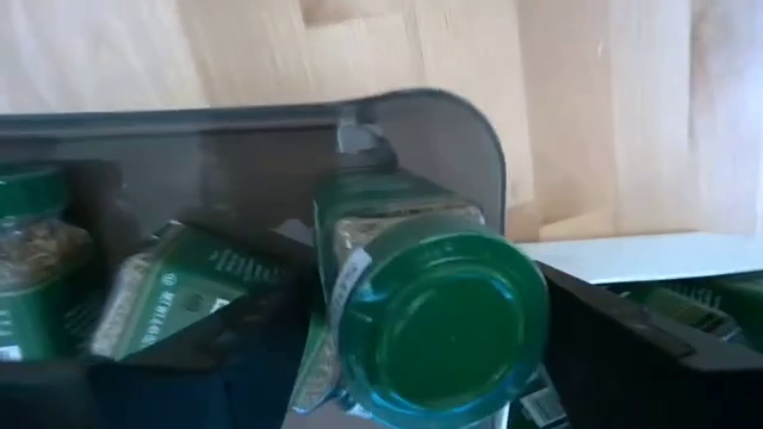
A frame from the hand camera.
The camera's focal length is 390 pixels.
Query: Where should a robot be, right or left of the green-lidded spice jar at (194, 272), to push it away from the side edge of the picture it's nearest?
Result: left
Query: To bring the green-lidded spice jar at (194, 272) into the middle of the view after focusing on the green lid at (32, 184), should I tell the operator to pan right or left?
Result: right
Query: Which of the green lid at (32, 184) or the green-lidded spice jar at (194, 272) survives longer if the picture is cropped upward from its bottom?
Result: the green lid
